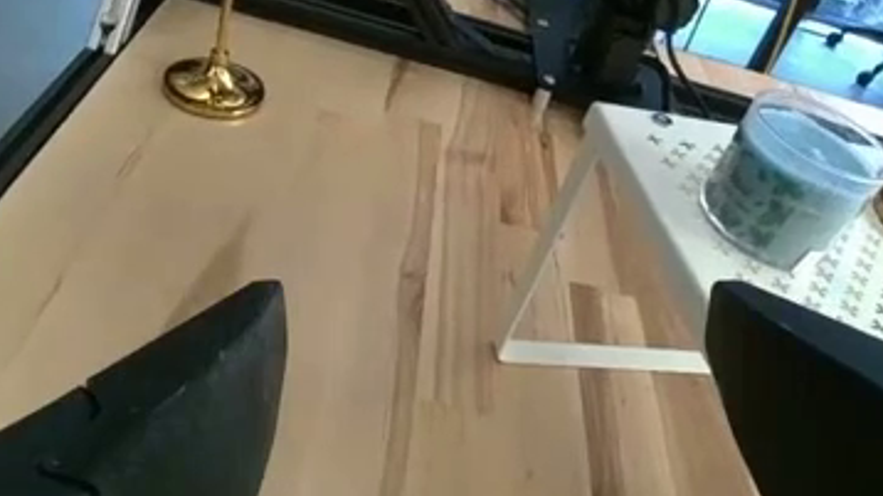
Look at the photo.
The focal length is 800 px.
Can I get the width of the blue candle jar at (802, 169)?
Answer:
Approx. 4.7 cm.
